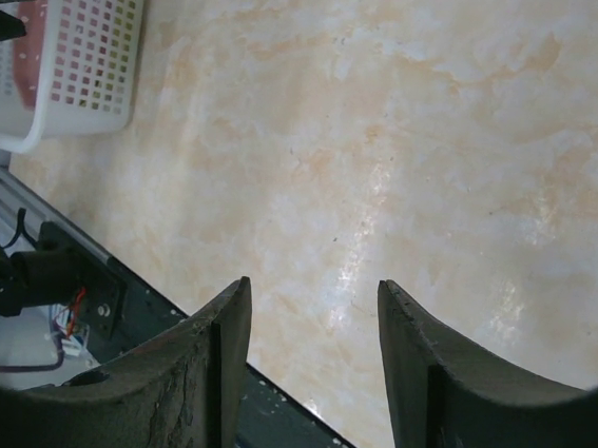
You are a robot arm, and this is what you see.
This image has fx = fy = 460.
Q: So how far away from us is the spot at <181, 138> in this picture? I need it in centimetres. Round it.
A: 44 centimetres
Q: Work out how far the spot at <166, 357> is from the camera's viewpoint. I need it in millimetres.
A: 85 millimetres
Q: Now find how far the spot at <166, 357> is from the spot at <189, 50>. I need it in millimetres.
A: 405 millimetres
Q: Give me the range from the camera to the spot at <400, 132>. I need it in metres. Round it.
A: 0.30 metres
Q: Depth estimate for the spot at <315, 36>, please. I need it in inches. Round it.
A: 13 inches
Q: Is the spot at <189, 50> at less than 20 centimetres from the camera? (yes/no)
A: no
